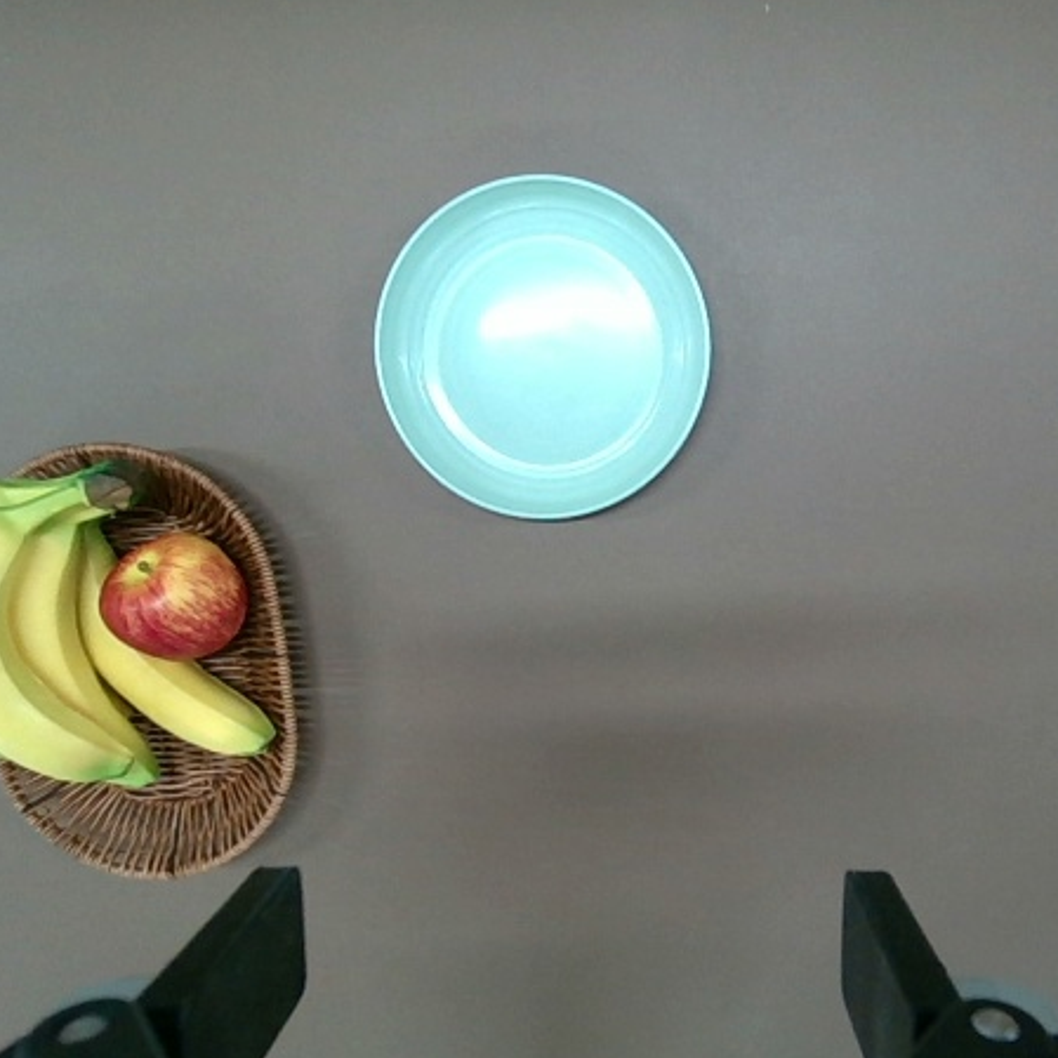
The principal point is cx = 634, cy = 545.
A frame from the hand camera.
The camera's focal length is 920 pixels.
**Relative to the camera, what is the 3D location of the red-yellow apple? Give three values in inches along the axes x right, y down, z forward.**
(-10.4, 1.2, 20.6)

